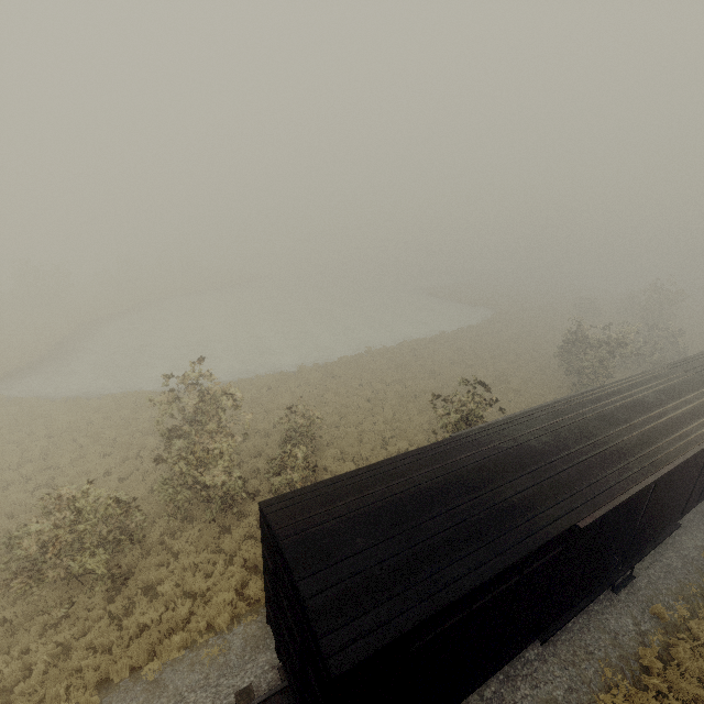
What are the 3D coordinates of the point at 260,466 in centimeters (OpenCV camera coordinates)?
(-419, 524, 1605)

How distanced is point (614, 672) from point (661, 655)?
6.16 ft

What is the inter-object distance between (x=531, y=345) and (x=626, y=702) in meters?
30.2

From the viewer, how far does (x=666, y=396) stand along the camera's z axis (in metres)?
12.3

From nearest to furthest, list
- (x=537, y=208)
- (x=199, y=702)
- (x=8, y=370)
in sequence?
1. (x=199, y=702)
2. (x=8, y=370)
3. (x=537, y=208)

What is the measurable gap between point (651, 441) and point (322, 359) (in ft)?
78.2

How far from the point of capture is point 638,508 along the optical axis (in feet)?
29.9

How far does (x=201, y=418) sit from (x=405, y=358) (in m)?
19.5

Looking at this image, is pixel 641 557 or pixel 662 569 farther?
pixel 662 569

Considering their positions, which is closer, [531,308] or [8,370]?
[8,370]

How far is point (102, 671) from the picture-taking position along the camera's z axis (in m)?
8.74

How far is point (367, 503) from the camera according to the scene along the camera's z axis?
23.3ft

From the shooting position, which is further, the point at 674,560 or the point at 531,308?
the point at 531,308

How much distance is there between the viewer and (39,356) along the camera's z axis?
2866cm

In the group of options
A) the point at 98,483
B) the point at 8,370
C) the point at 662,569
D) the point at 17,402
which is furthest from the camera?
the point at 8,370

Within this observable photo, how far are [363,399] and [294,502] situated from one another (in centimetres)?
1567
